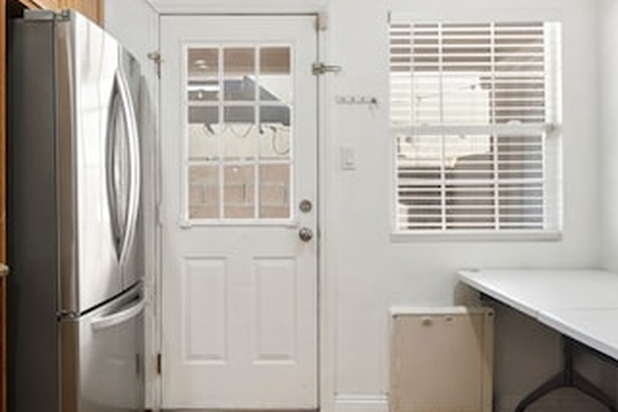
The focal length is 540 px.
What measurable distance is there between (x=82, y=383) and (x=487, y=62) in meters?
2.38

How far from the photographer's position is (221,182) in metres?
2.76

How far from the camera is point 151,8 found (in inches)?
105

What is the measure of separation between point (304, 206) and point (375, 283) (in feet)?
1.75

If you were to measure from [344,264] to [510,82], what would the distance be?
127cm

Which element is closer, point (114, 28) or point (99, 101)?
point (99, 101)

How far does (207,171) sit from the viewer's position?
2751mm

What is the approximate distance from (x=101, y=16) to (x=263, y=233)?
136 centimetres

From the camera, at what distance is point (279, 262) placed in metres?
2.78

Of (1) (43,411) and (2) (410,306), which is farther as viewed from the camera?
(2) (410,306)

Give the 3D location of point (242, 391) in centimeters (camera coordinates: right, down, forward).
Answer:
(-35, 93, 280)

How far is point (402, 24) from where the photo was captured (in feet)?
9.08

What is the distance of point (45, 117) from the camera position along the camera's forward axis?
5.98ft

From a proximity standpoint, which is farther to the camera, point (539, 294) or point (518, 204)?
point (518, 204)

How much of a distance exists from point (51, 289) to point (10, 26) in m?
0.92

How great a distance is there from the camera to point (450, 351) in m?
2.77

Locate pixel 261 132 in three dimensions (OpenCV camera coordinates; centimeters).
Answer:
(-25, -38, 275)

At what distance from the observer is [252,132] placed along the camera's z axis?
108 inches

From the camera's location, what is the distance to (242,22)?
107 inches

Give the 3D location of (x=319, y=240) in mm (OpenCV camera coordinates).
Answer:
(47, 169, 2774)

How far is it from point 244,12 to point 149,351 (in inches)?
70.0
